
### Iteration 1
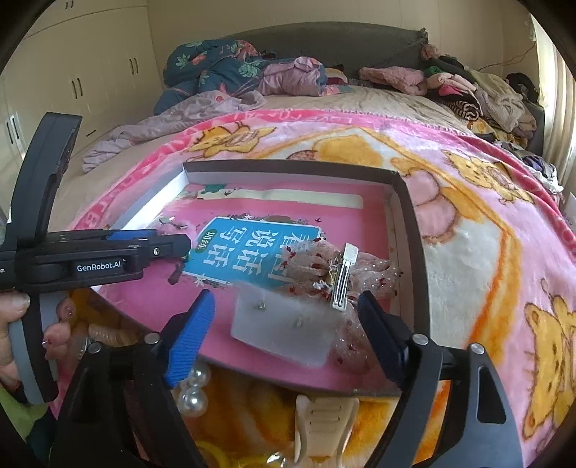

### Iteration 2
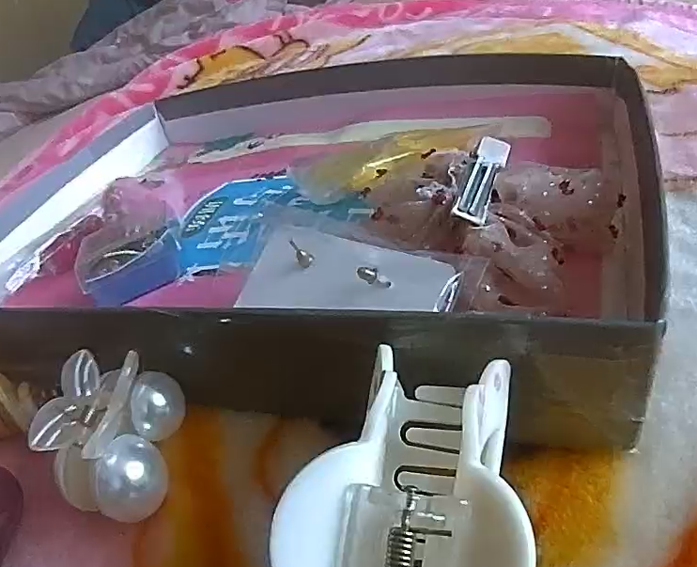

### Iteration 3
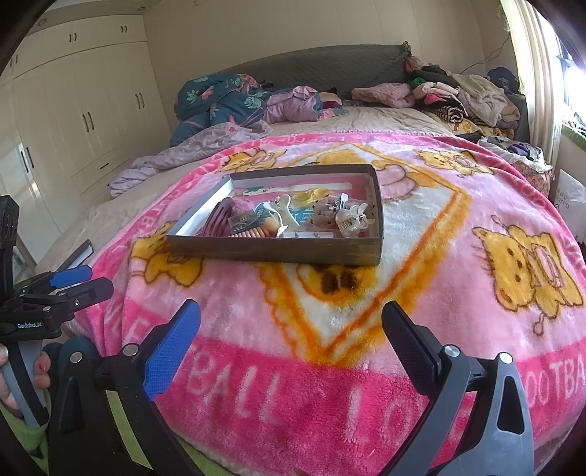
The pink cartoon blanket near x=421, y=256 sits 234 millimeters from the camera.
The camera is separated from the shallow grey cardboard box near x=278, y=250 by 258 millimeters.
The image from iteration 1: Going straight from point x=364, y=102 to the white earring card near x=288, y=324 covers 963 millimeters.
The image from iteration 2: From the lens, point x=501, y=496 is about 79 millimeters away.
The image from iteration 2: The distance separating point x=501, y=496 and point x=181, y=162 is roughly 331 millimeters.
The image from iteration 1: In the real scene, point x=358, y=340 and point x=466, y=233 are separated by 189 millimeters, point to point.
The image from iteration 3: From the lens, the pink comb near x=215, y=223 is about 336 millimeters away.
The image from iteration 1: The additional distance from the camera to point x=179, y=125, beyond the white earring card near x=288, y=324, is 591 millimeters.
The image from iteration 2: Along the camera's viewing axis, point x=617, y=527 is 108 millimeters out.
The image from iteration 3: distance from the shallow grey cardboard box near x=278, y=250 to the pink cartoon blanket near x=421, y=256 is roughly 170 millimeters
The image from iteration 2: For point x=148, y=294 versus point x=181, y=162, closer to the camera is point x=148, y=294.
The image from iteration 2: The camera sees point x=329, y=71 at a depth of 331 millimeters.
